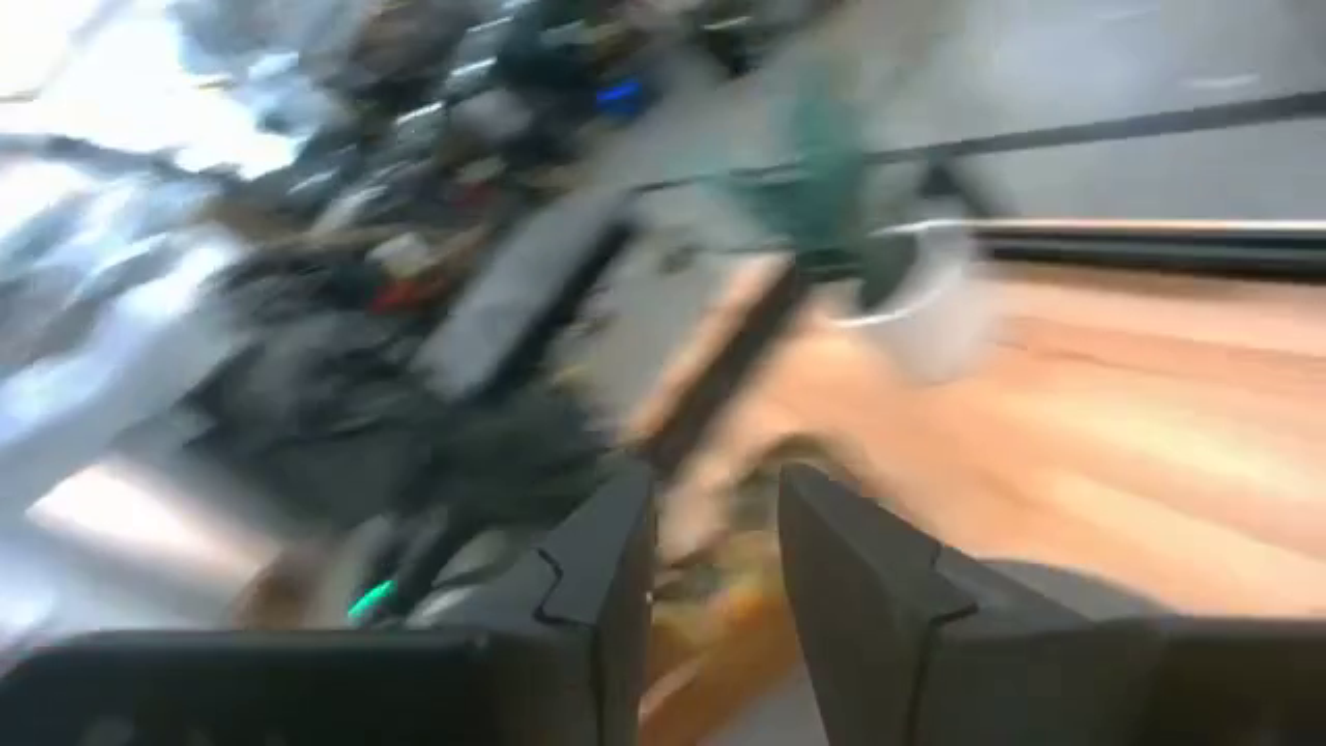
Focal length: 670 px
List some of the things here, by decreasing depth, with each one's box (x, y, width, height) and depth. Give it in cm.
white plant pot: [839, 220, 155, 163]; 44.5 cm
green plant: [717, 58, 199, 251]; 43.2 cm
grey round object: [988, 560, 185, 60]; 31.8 cm

